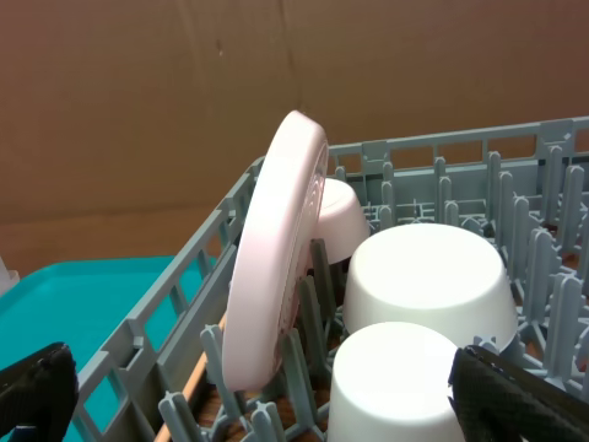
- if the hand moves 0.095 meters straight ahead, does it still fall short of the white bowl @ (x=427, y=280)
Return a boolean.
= True
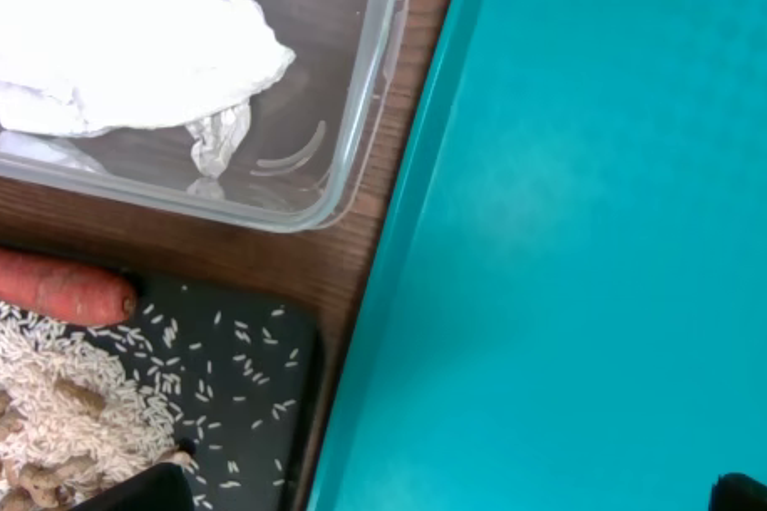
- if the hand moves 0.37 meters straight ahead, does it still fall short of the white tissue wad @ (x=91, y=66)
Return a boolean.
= False
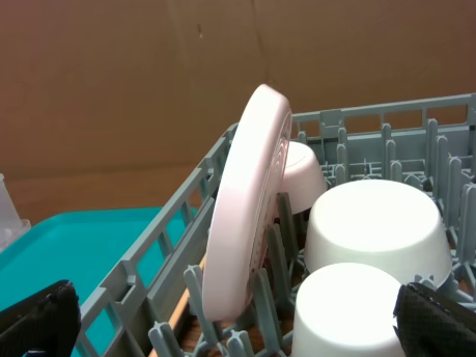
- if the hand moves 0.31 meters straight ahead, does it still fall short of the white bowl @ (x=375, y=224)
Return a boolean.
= False
